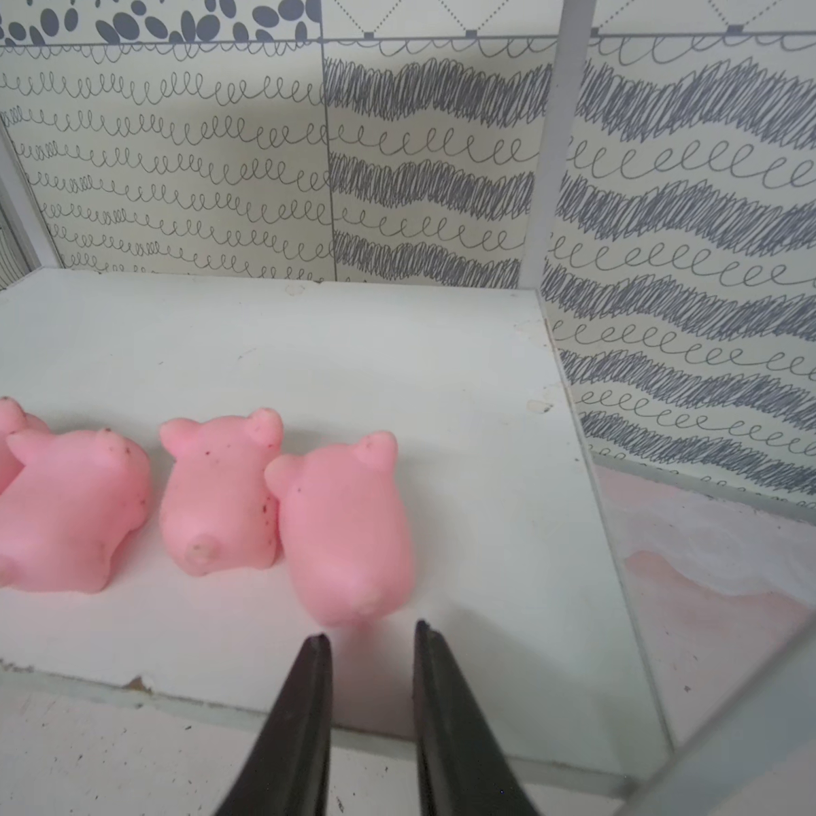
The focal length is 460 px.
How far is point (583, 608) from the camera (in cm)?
10.9
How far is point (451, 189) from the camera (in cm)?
33.2
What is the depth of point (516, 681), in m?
0.10
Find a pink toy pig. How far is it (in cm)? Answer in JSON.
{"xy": [343, 525], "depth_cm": 10.1}
